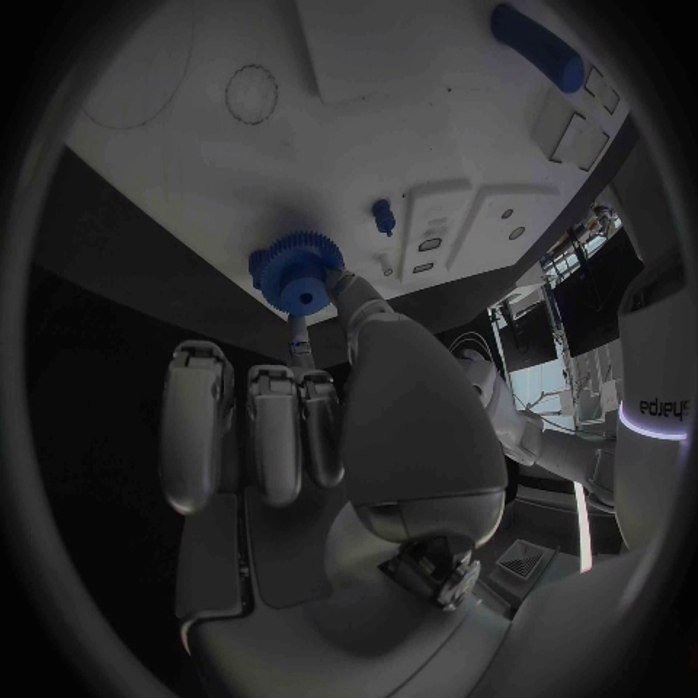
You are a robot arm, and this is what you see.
distance camera to the spot at (287,133):
7.2 centimetres
depth at the spot at (243,281):
16.6 centimetres
the spot at (436,327) depth from viewpoint:
53.6 centimetres
the spot at (519,358) or the spot at (263,323) in front:
the spot at (263,323)
farther one between the spot at (418,243) and the spot at (458,147):
the spot at (418,243)
est. distance the spot at (263,323) to the spot at (243,281):
10.3 centimetres
